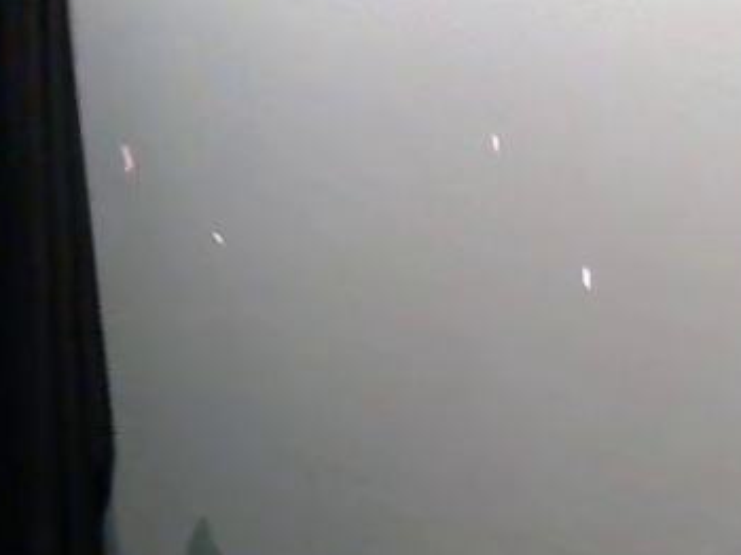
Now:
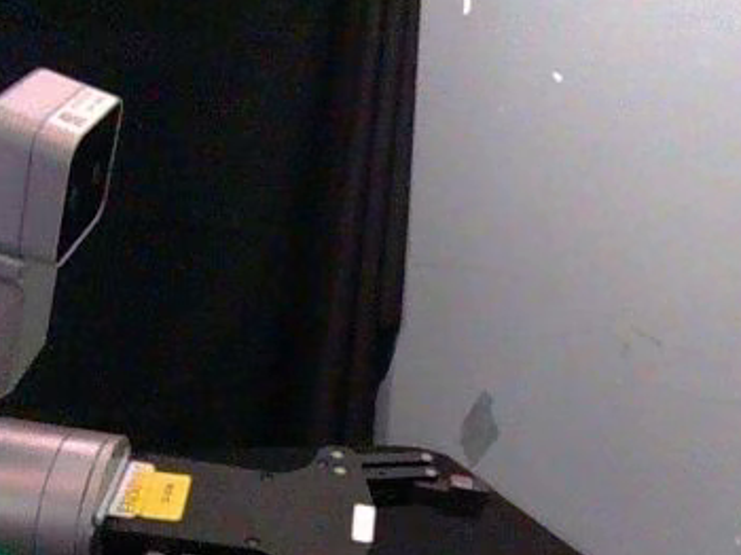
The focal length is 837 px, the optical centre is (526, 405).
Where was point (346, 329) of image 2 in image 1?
[57, 472]
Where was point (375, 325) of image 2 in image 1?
[88, 462]
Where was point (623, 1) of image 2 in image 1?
[262, 178]
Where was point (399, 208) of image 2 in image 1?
[94, 349]
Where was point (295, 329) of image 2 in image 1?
[2, 479]
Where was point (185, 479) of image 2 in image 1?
out of view
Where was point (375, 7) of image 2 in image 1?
[37, 164]
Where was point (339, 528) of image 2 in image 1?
out of view
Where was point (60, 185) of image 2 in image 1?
out of view
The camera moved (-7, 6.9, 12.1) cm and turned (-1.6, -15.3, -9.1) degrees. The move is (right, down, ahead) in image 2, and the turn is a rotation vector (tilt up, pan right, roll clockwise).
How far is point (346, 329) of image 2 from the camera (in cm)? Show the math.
In image 1: (57, 472)
Lens distortion: small
Without the rotation = (57, 472) rotated by (1.6, 15.3, 9.1) degrees = (315, 392)
Shift in y = 392 - 329 = 63 px
Pixels from centre = 392 - 405 = -13 px
Depth = (focal length * move down - pixels from centre * move ahead) / shift = (837 * 6.9 - (-13) * 12.1) / 63 = (5775.3 - (-157.3)) / 63 = 5932.6 / 63 = 94.2 cm
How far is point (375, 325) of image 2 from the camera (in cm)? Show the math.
In image 1: (88, 462)
Lens distortion: small
Without the rotation = (88, 462) rotated by (1.6, 15.3, 9.1) degrees = (341, 388)
Shift in y = 388 - 325 = 63 px
Pixels from centre = 388 - 405 = -17 px
Depth = (focal length * move down - pixels from centre * move ahead) / shift = (837 * 6.9 - (-17) * 12.1) / 63 = (5775.3 - (-205.7)) / 63 = 5981 / 63 = 94.9 cm
